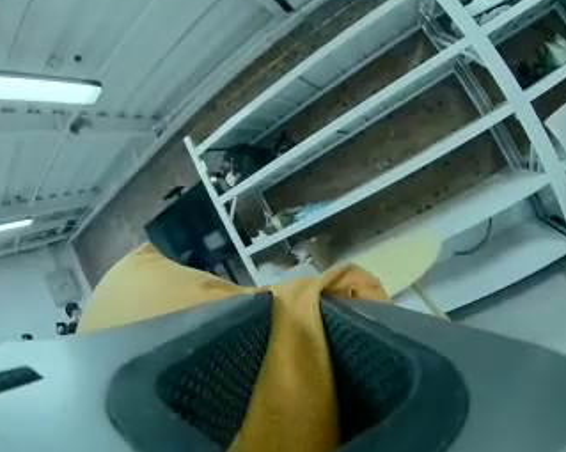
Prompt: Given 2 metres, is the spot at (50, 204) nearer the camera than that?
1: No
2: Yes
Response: 1

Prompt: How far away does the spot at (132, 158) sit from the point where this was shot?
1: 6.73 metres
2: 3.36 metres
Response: 2

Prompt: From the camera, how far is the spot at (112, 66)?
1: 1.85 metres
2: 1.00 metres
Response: 1

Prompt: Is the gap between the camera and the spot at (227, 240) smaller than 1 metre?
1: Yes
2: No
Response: 2

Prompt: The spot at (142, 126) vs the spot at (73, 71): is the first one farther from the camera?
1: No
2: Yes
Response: 2

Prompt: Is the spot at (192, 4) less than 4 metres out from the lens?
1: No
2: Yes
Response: 2

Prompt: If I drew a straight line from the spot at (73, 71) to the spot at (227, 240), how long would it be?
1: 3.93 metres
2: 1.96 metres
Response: 2

